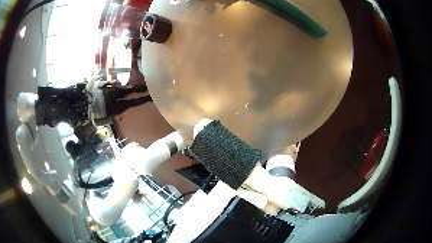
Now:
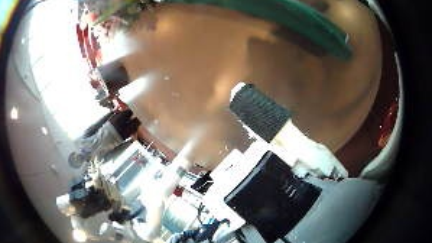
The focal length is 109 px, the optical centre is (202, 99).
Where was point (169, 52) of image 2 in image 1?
[233, 20]
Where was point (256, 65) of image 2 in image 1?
[284, 37]
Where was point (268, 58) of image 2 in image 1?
[290, 35]
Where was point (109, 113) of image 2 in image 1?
[105, 82]
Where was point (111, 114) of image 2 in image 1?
[107, 85]
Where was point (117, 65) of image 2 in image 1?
[168, 22]
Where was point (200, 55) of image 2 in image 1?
[254, 26]
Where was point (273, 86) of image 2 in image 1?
[292, 49]
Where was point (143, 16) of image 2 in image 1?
out of view
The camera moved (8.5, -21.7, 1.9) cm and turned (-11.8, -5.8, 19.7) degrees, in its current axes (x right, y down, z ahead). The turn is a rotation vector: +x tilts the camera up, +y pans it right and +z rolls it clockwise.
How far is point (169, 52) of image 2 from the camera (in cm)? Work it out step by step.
Match in image 1: (233, 20)
Lens distortion: too large to triangulate
Depth ≈ 19.3 cm
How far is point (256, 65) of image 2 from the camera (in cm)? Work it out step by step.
Match in image 1: (284, 37)
Lens distortion: too large to triangulate
Depth ≈ 13.0 cm
